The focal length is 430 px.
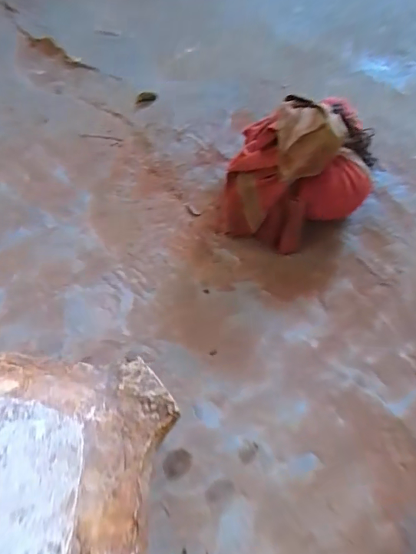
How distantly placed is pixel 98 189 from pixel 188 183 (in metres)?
0.123

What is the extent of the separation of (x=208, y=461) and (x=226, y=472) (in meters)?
0.018

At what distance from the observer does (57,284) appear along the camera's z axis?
19.38 inches

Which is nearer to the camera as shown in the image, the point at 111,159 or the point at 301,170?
the point at 301,170

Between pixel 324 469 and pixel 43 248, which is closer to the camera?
pixel 324 469

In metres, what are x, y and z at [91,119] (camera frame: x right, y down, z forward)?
(-0.178, -0.242, 0.661)

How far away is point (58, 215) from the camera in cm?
54.7

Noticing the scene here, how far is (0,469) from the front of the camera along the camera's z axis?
0.277 m

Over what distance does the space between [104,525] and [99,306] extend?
240 millimetres

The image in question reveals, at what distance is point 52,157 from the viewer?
24.62 inches

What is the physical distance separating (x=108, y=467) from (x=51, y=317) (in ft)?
0.726

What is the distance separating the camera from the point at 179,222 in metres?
0.544

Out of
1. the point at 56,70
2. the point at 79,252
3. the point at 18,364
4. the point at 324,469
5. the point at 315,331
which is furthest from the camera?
the point at 56,70

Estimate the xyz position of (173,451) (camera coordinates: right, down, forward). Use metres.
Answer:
(-0.031, 0.156, 0.384)

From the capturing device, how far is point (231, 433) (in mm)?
393

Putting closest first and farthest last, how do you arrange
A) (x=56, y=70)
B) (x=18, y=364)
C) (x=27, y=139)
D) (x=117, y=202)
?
(x=18, y=364)
(x=117, y=202)
(x=27, y=139)
(x=56, y=70)

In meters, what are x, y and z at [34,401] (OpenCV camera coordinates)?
(-0.124, 0.089, 0.307)

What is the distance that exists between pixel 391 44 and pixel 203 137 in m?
0.428

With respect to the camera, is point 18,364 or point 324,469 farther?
point 324,469

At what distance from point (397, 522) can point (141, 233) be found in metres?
0.387

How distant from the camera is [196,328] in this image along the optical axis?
0.451 meters

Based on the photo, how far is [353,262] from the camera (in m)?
0.494

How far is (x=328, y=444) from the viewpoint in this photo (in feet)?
1.261
